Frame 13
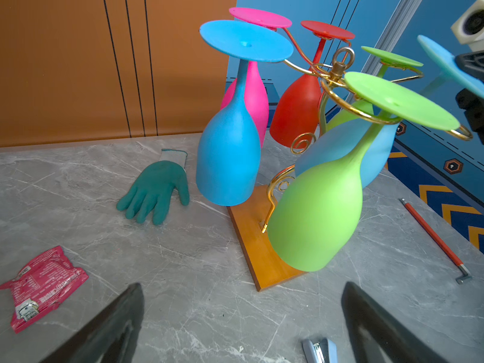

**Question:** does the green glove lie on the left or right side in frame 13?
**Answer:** Left

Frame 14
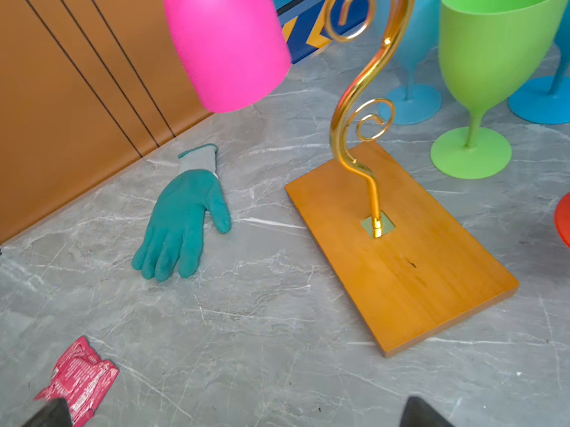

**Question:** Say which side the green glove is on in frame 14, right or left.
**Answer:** Left

